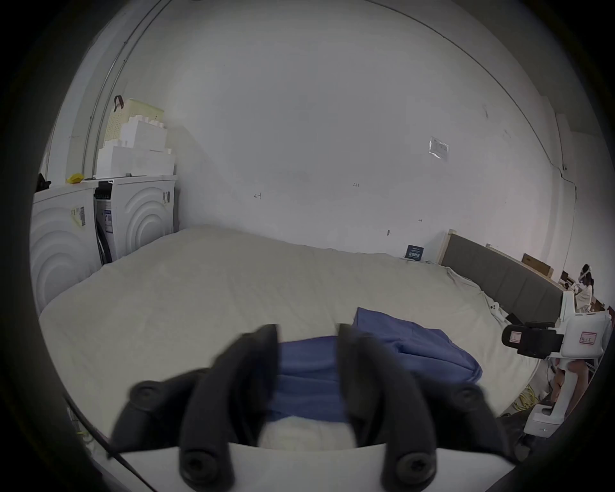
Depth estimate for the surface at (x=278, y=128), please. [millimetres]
1040 millimetres.
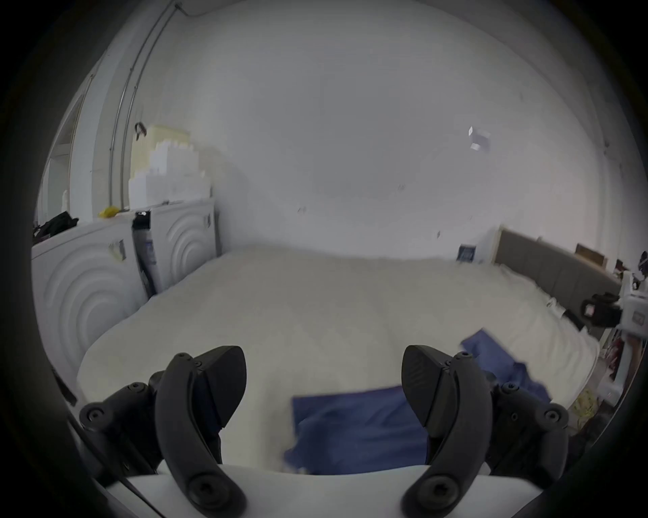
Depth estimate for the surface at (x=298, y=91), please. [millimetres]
950 millimetres.
